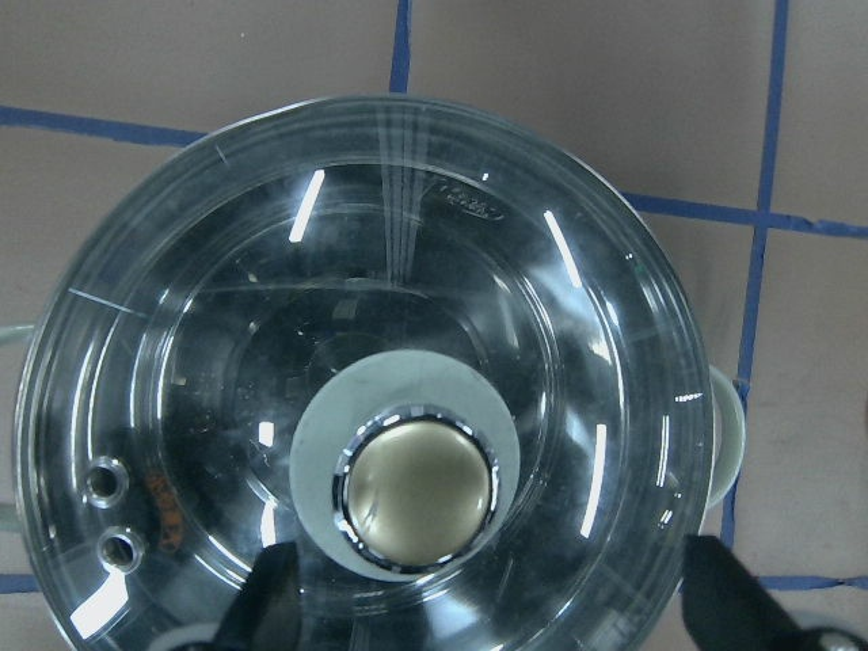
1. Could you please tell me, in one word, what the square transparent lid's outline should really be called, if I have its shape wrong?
Round
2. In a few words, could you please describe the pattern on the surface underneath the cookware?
A grid of blue lines
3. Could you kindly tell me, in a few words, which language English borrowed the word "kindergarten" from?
From German
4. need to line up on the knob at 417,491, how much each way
1.8 centimeters left, 1.5 centimeters up.
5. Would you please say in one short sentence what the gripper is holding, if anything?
The gripper does not appear to be holding anything.
